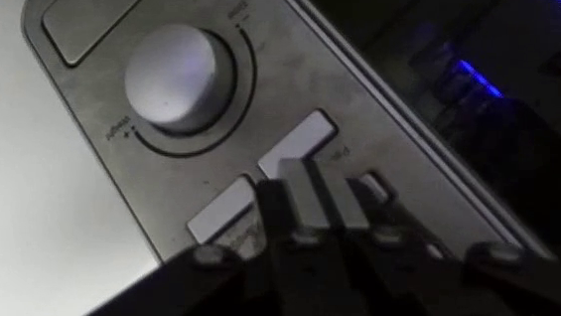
camera depth of the pale button near (x=293, y=144) (centimetres): 18.3
the spot at (x=521, y=234) depth value (centimetres): 16.2
farther object (the spot at (x=269, y=55) | the spot at (x=286, y=180)): spot at (x=269, y=55)
the round knob near (x=176, y=77) distance to camera (centimetres): 18.8
straight-line distance the round knob near (x=176, y=77) to the pale button near (x=293, y=144) (centimetres): 3.8
